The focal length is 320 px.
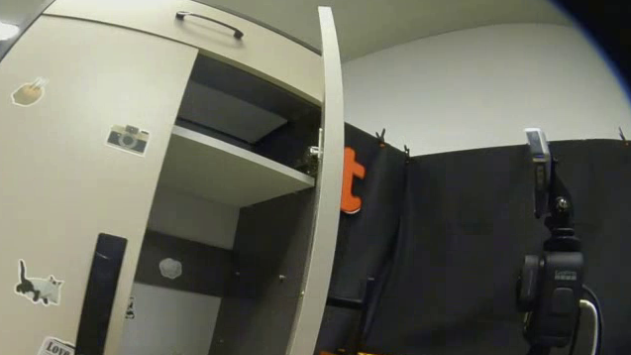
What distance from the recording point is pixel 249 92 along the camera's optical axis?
53.2 centimetres

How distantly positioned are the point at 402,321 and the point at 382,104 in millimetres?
1365

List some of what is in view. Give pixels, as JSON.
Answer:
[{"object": "stand", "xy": [552, 283]}]

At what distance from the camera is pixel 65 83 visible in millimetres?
281

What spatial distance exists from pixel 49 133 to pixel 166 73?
7.16 inches

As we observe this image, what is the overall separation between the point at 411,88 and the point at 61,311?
1.994m

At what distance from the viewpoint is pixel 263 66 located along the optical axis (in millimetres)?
496

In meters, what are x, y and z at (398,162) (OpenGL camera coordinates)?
(0.397, 0.095, -1.471)

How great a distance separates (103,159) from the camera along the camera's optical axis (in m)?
0.286

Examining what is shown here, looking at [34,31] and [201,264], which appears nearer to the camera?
[34,31]

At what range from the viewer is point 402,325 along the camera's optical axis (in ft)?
3.654

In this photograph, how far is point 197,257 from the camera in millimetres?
616

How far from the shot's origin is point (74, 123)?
276 mm

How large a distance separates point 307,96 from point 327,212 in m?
0.229

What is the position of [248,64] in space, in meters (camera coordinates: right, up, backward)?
(-0.089, 0.206, -0.476)

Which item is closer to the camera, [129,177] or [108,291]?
[108,291]

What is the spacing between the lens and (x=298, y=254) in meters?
0.466

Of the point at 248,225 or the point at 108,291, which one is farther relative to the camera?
the point at 248,225
